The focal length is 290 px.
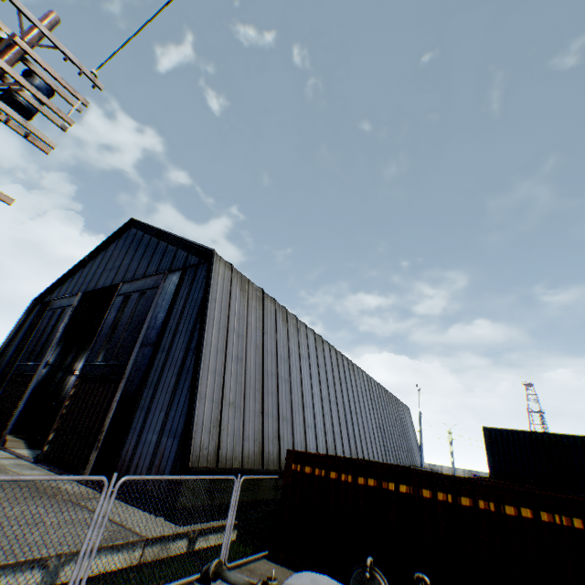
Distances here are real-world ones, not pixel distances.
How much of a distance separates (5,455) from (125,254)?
13354mm

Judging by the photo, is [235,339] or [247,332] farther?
[247,332]

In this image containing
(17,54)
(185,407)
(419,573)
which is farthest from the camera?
(185,407)

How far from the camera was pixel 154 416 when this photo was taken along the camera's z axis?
1226 centimetres

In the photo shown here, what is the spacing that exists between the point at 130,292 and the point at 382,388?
32.1 m

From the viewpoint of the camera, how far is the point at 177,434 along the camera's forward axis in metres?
11.2

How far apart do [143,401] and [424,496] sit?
37.5 ft

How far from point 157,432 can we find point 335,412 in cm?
1391

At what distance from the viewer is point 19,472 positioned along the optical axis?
12383mm

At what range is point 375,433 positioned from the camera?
29.1 m

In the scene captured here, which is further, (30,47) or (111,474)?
(111,474)

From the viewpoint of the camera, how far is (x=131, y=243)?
2225 cm

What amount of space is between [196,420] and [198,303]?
5667 mm

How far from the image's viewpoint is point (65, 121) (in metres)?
5.60

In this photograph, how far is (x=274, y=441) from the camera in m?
14.5

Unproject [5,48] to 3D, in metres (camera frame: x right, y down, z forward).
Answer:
(-4.88, -4.13, 4.96)

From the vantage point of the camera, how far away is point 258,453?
43.1 ft

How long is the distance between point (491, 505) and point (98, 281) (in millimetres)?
25355

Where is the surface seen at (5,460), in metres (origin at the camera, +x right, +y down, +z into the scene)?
(-13.99, 8.19, 14.28)

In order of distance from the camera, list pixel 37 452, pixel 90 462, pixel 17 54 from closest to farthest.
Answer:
pixel 17 54, pixel 90 462, pixel 37 452

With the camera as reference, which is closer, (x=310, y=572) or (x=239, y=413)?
(x=310, y=572)

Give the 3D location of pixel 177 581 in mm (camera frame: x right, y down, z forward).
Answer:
(-2523, 6363, 6434)

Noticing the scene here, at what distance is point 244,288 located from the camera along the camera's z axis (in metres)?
16.6
